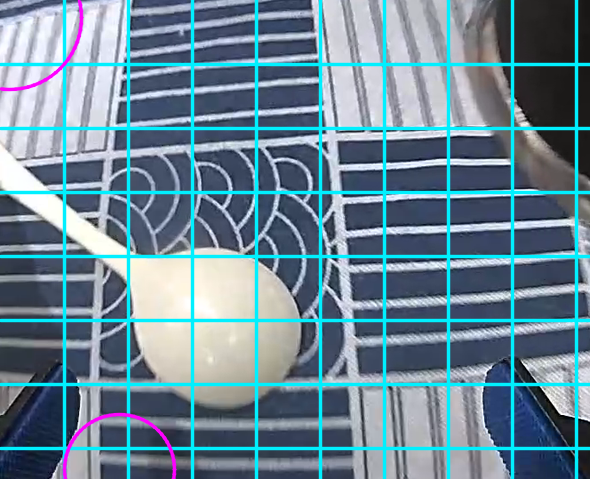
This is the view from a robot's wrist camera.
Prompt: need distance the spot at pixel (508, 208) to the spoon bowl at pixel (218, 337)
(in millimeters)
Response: ~94 mm

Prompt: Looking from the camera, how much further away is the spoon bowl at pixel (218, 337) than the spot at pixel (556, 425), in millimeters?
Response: ~56 mm

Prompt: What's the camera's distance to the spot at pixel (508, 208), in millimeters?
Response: ~159 mm

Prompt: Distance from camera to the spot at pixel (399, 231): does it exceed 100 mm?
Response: yep

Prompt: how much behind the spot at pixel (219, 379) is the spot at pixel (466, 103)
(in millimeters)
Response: ~31 mm

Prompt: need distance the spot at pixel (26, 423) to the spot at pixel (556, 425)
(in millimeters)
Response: ~94 mm

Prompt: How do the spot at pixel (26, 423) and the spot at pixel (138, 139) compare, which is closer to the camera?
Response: the spot at pixel (26, 423)

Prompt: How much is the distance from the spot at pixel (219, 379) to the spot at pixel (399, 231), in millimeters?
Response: ~66 mm

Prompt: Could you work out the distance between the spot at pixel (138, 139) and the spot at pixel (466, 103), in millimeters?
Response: ~110 mm

